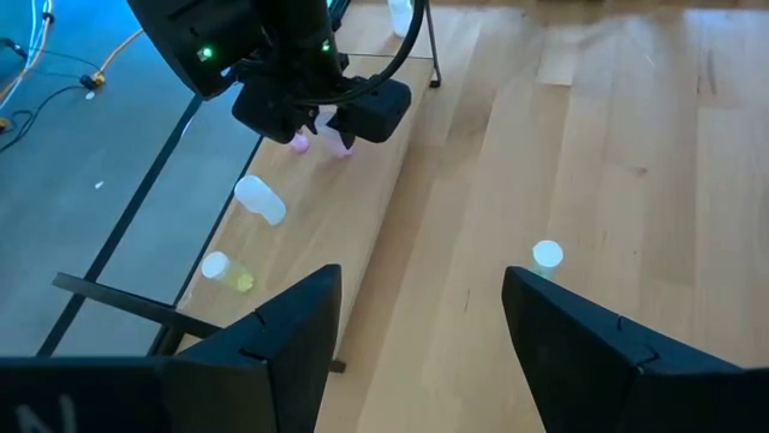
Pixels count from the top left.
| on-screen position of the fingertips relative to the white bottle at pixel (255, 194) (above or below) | below |
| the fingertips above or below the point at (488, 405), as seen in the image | above |
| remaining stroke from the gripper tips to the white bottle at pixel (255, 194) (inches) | 11.7 |
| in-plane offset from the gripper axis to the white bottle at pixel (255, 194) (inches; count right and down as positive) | [-6.0, 2.3] |
